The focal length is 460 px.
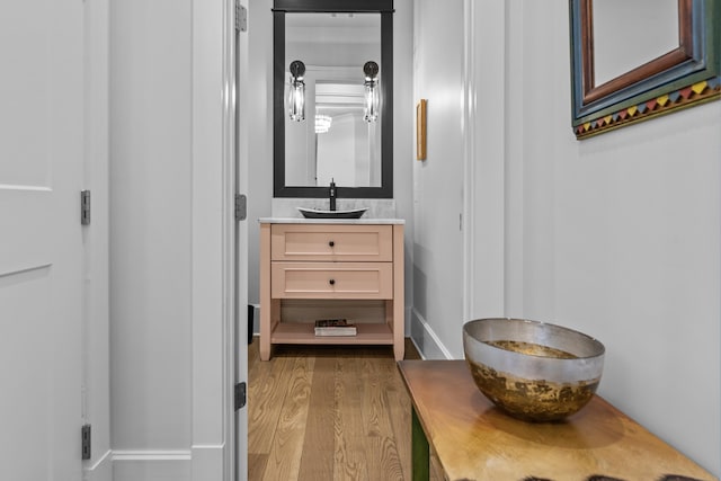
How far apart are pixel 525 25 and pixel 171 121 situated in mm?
1073

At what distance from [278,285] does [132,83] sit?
1570mm

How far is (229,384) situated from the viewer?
1.42 meters

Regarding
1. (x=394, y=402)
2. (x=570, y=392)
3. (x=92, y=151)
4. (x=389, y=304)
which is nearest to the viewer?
(x=570, y=392)

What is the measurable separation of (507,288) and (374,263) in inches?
55.9

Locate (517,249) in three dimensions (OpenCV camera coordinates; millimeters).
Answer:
(464, 27, 1358)

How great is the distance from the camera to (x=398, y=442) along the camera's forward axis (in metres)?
1.80

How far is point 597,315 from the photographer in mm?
961

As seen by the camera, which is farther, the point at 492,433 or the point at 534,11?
the point at 534,11

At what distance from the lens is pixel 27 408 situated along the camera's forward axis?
104 centimetres

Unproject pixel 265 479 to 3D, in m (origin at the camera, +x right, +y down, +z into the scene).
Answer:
(-0.32, 0.81, 1.55)

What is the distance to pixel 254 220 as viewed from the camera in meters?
3.33

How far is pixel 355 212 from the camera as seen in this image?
2.99m

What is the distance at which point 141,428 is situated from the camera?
140 cm

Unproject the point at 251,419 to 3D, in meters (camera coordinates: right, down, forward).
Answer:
(-0.47, 0.78, 1.99)

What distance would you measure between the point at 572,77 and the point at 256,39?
9.13ft

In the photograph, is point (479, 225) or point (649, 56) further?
point (479, 225)

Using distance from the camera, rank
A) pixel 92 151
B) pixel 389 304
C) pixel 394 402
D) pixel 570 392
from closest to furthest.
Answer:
pixel 570 392, pixel 92 151, pixel 394 402, pixel 389 304

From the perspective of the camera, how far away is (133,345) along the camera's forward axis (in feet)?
4.56

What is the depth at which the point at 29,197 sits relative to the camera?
1.03 metres

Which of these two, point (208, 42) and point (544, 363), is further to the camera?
point (208, 42)

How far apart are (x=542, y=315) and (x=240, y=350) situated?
3.06 ft

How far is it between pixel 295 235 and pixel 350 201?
0.72 metres
